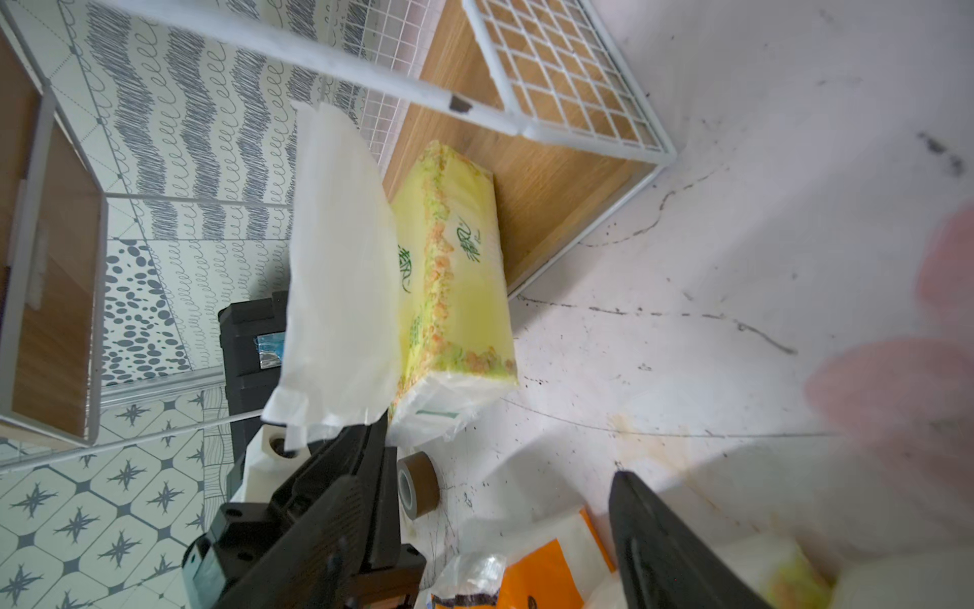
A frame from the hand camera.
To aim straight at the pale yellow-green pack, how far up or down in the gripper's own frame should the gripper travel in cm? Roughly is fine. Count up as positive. +2
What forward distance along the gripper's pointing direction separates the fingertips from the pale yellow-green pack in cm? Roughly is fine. 6
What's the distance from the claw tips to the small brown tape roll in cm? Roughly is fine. 29
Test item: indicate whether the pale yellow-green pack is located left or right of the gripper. left
